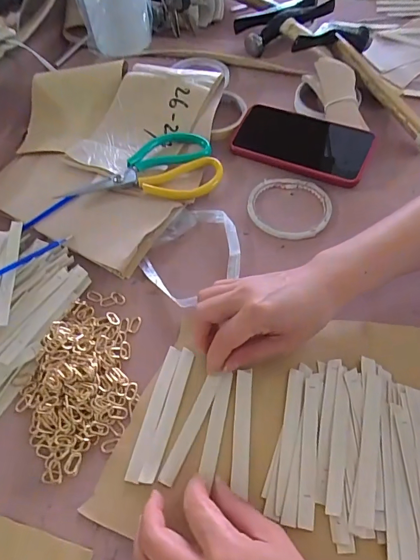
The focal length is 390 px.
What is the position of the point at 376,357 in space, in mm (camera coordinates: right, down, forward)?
(153, 71, 360)

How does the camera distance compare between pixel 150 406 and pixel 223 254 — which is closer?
pixel 150 406

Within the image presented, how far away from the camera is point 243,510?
281mm

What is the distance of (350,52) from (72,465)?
0.604 meters

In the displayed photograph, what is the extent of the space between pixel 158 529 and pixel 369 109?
530mm

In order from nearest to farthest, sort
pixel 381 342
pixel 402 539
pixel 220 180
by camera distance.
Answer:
pixel 402 539, pixel 381 342, pixel 220 180

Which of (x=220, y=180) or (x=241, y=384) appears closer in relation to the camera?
(x=241, y=384)

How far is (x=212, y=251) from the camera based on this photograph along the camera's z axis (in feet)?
1.394

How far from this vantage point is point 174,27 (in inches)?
24.80

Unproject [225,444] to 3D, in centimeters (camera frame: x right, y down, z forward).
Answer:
(1.3, 13.9, 33.1)

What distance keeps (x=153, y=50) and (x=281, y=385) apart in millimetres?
540

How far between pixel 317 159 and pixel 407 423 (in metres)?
0.902

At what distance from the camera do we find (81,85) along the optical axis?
1.734 feet

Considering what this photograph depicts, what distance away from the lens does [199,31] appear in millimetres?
643

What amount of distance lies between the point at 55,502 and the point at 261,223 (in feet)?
1.081

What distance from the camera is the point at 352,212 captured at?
44.5cm

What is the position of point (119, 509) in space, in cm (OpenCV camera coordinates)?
(-7.2, 18.2, 31.1)

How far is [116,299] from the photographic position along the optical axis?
40.6 centimetres

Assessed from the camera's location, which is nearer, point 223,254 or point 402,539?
point 402,539

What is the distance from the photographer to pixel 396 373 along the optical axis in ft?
1.148

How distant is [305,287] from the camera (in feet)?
1.066

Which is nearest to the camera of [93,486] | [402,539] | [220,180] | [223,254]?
[402,539]

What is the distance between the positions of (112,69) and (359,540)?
1.920 feet
